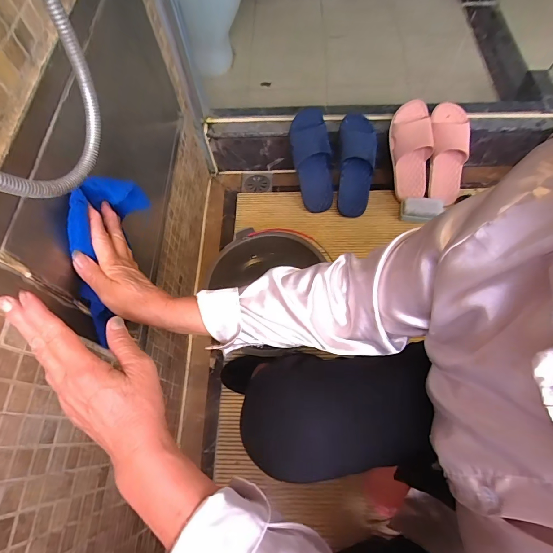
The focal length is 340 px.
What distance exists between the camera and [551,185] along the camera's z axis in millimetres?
208

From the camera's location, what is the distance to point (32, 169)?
333 mm

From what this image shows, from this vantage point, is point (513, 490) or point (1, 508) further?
point (1, 508)

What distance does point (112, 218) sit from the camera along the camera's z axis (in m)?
0.44

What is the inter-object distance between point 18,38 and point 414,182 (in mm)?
972

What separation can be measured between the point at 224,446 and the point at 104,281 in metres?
0.53

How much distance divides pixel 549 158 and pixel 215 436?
2.581 ft

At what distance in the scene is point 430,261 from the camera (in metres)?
0.28

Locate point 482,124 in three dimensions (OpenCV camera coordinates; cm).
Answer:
(59.4, -43.9, 96.9)

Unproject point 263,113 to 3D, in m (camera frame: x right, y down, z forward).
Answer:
(-0.041, -0.511, 1.052)

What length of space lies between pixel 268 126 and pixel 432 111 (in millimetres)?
474

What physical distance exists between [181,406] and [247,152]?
780 millimetres

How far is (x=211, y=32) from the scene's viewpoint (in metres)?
1.30

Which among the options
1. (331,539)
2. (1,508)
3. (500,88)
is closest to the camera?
(1,508)

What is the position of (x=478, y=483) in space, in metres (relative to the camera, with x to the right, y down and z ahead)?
(0.142, 0.146, 0.236)

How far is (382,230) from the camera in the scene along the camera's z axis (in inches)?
39.89

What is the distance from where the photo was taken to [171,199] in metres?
0.78

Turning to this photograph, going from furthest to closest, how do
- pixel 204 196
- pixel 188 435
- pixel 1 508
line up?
pixel 204 196, pixel 188 435, pixel 1 508

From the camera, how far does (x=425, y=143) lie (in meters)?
0.94

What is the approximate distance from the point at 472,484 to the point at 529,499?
43mm

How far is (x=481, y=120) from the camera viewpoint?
37.99 inches

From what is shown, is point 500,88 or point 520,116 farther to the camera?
point 500,88

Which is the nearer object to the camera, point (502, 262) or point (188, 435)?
point (502, 262)
